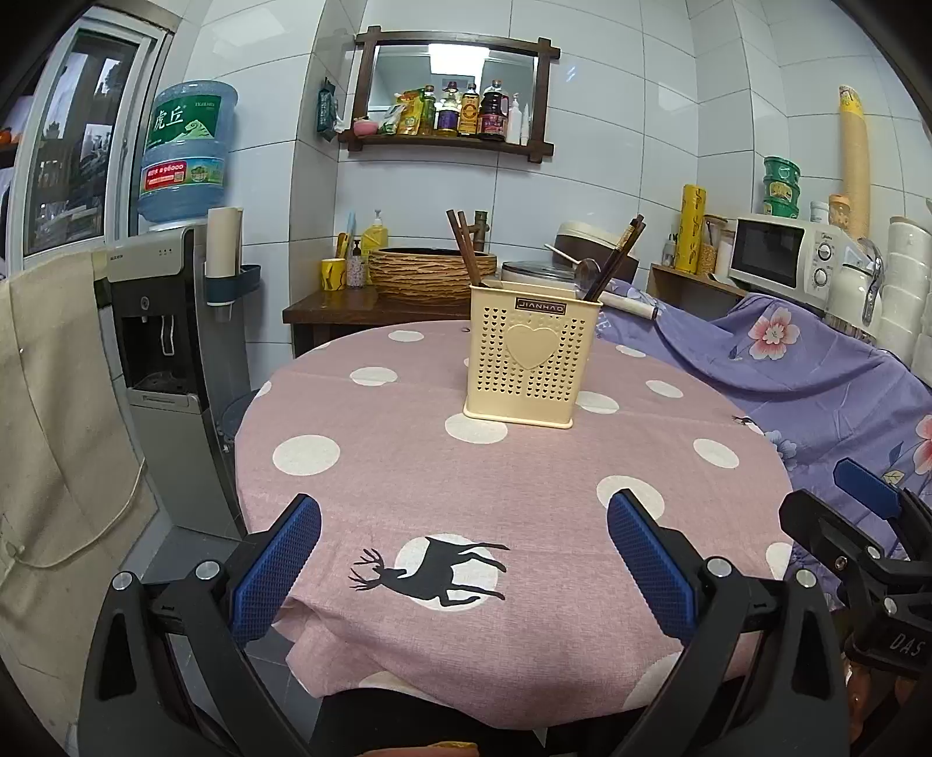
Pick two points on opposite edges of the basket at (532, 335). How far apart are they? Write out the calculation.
True size ~ 13.0 cm
Opposite edges: (471, 347), (586, 361)
Size in pixels = sqrt((586 - 471)**2 + (361 - 347)**2) = 116 px
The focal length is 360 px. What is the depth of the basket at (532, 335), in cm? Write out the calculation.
Depth = focal length * true size / size in pixels = 360 * 13.0 / 116 = 40.3 cm
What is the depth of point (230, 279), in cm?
68.4
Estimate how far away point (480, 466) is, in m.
0.34
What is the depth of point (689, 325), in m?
0.88
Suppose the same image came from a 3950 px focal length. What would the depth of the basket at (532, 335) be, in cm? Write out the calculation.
Depth = focal length * true size / size in pixels = 3950 * 13.0 / 116 = 442.7 cm
